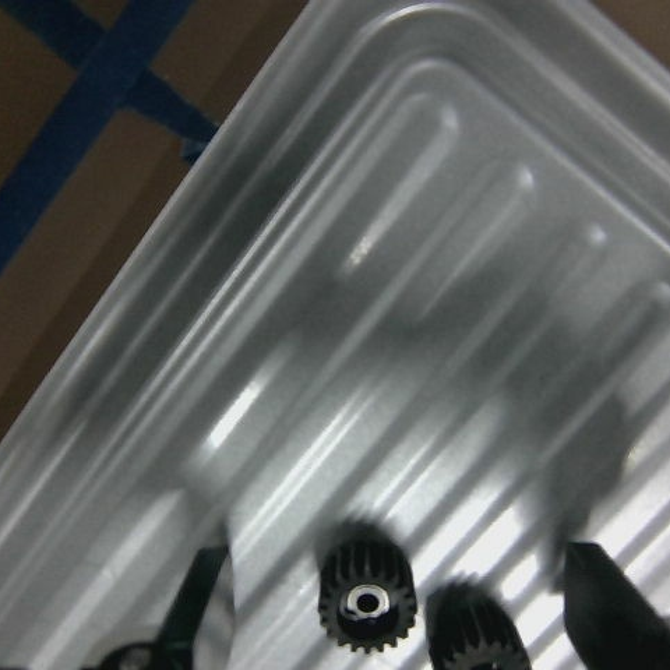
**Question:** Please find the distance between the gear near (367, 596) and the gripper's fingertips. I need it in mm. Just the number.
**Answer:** 19

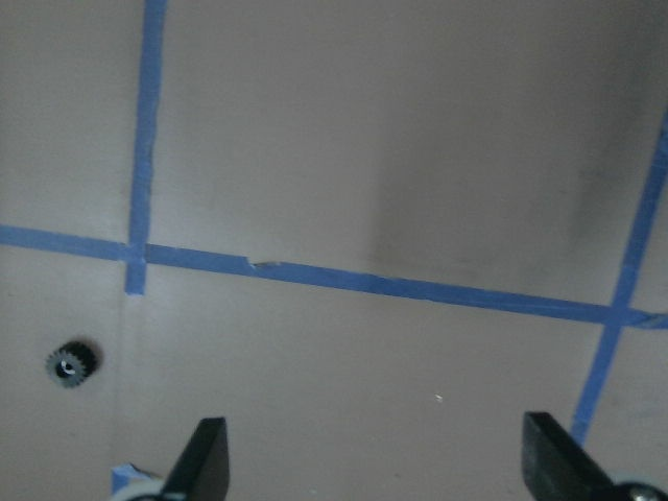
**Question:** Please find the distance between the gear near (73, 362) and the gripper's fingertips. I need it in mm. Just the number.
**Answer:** 170

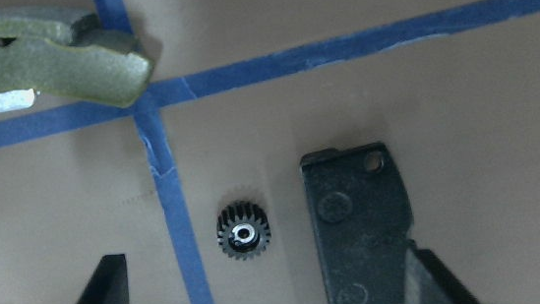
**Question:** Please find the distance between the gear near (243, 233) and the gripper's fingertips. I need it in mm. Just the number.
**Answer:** 28

